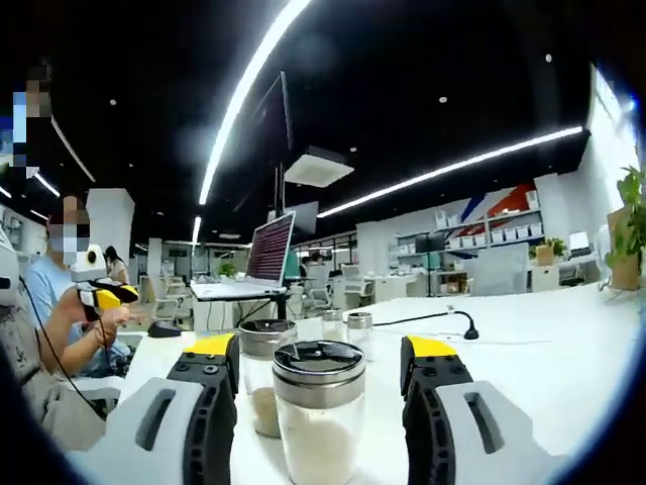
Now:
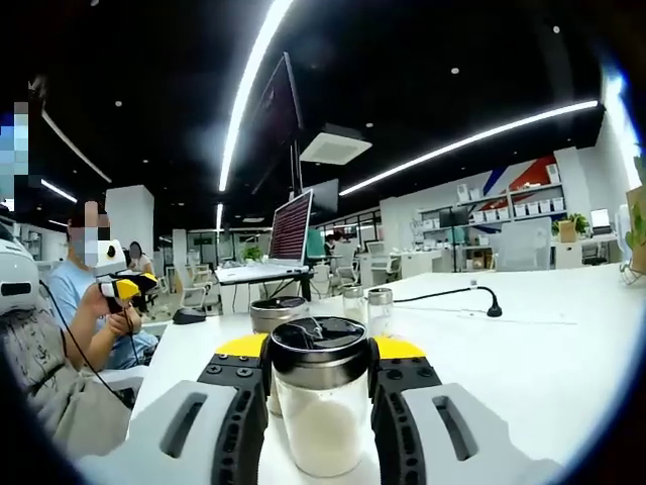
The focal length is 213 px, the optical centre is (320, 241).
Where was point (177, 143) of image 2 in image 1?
[163, 150]
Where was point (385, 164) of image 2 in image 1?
[365, 188]
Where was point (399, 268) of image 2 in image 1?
[372, 291]
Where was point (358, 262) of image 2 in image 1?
[332, 284]
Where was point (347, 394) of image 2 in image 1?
[345, 413]
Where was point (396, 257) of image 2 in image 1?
[370, 280]
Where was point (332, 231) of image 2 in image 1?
[307, 253]
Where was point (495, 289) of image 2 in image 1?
[472, 313]
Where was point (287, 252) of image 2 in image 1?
[265, 272]
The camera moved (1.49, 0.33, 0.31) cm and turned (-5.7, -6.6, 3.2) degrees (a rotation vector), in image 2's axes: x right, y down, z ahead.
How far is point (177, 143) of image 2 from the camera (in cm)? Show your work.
Match in image 1: (163, 150)
Lens distortion: too large to triangulate
Depth by eye ≈ 254.9 cm
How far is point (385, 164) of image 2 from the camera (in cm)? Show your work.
Match in image 1: (365, 188)
Lens distortion: too large to triangulate
Depth by eye ≈ 403.1 cm
